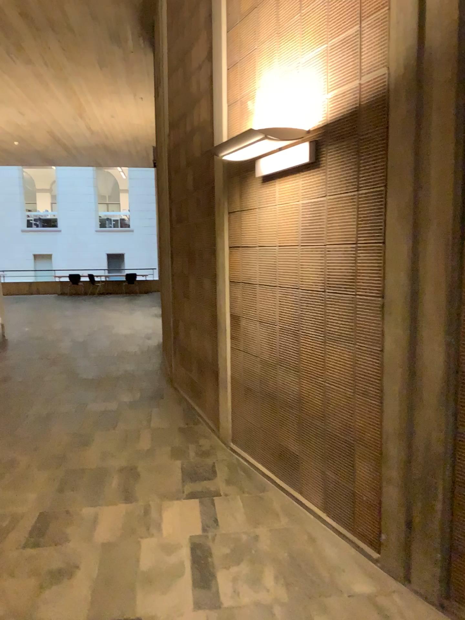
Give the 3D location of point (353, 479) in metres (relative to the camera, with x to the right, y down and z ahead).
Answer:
(0.62, 0.88, 2.65)

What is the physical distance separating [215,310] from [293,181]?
60.8 inches

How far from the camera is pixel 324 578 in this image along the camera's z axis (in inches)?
94.6

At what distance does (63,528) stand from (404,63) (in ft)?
9.48

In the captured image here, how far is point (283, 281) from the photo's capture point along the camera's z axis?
3158mm

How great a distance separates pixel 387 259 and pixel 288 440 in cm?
145

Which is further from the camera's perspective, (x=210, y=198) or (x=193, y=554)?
(x=210, y=198)

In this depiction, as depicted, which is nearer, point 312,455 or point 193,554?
point 193,554

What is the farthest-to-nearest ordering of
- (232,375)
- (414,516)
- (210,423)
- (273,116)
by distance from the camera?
(210,423)
(232,375)
(273,116)
(414,516)

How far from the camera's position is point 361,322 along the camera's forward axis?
8.32 ft

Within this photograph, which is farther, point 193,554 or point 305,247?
point 305,247

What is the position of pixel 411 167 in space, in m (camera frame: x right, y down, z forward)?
(0.75, -0.59, 2.16)

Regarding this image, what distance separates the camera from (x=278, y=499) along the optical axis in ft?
10.5

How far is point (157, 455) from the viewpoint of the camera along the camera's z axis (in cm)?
388

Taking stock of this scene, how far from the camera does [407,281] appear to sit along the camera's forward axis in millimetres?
2219

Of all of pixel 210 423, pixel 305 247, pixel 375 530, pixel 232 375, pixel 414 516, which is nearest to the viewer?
pixel 414 516

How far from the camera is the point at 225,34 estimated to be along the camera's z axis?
3664mm

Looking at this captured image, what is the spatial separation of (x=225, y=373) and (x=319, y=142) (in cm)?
201

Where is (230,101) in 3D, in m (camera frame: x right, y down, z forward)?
(-0.02, -1.48, 3.69)

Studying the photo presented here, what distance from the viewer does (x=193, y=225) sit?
4578 mm

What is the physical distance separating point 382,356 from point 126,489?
192 cm

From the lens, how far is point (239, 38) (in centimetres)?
350

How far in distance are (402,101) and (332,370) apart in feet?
4.46
